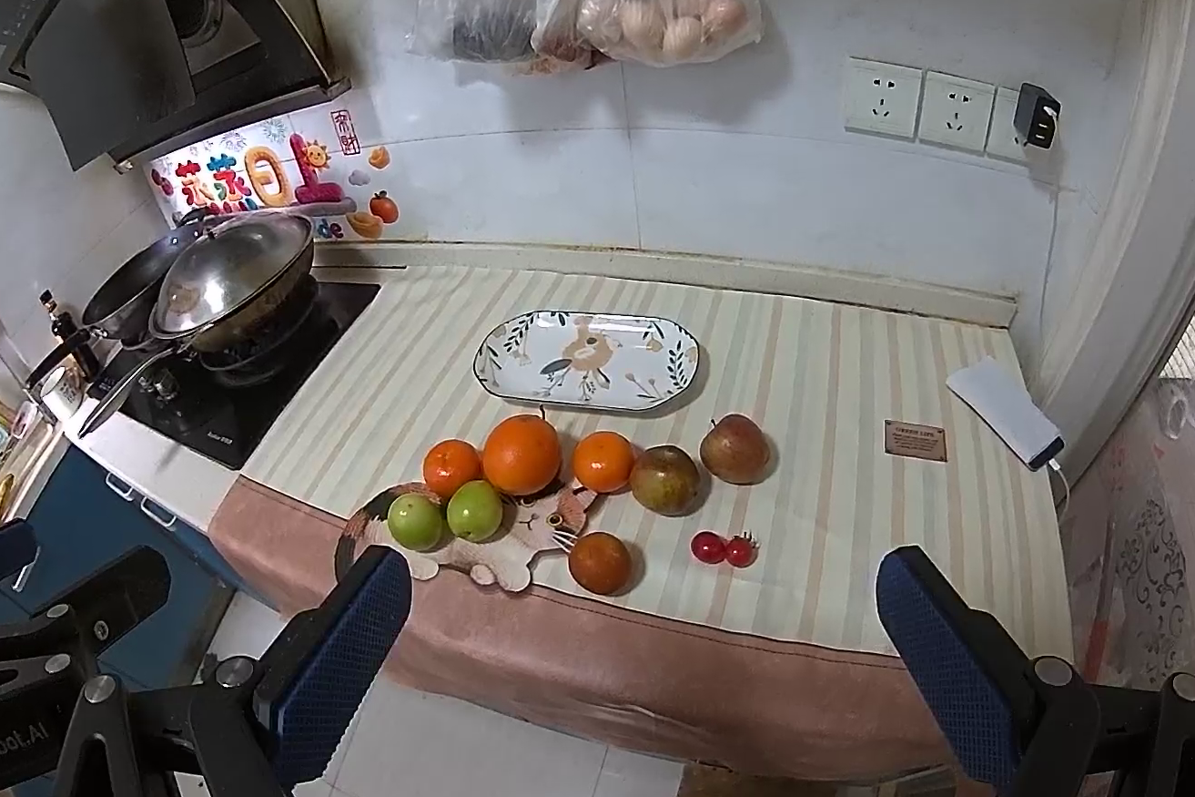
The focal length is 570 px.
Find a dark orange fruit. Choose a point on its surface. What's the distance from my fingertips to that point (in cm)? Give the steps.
Where the fingertips would meet: at (646, 546), depth ≈ 12.9 cm
Dark orange fruit: at (600, 563), depth ≈ 47.1 cm
Ahead = object depth - fingertip depth = 47.1 - 12.9 = 34.2 cm
Right of the fingertips ≈ -3.7 cm
Down from the fingertips ≈ 11.2 cm
Straight-line distance = √(ahead² + right² + down²) = √(34.2² + (-3.7)² + 11.2²) = 36.2 cm
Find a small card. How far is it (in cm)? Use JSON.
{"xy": [916, 440], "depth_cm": 58.5}
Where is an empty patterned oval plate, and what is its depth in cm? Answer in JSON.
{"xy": [590, 363], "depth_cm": 70.1}
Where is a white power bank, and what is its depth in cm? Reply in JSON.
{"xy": [1004, 413], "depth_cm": 58.5}
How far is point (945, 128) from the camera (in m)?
0.541
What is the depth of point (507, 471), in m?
0.540
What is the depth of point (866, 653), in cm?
43.2
